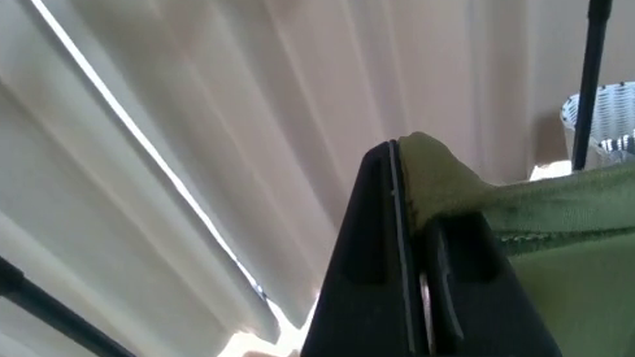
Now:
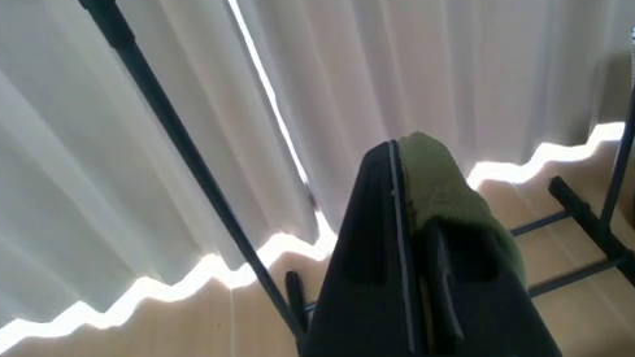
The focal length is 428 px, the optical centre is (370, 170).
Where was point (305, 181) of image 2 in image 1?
[254, 284]
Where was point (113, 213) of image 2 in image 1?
out of view
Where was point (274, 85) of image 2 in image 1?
[207, 209]
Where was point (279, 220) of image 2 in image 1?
[235, 322]
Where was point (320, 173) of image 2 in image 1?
[270, 276]
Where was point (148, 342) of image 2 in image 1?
out of view
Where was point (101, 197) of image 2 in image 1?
[30, 347]
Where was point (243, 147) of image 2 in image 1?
[184, 265]
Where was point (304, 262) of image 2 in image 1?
out of view
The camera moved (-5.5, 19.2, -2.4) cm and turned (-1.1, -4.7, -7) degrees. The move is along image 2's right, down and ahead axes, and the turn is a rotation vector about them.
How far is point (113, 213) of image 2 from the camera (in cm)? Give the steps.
In image 1: out of view, so can't triangulate
Estimated depth ≈ 95.0 cm
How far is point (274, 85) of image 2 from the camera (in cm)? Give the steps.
In image 1: (207, 209)
Lens distortion: small
Corrected for the turn = (207, 209) rotated by (1.1, 4.7, 7) degrees = (243, 182)
Parallax in y = 182 - 85 = 97 px
Pixels from centre = 182 - 170 = 12 px
Depth = (focal length * move down - pixels from centre * move ahead) / parallax = (428 * 19.2 - 12 * (-2.4)) / 97 = (8217.6 - (-28.8)) / 97 = 8246.4 / 97 = 85.0 cm
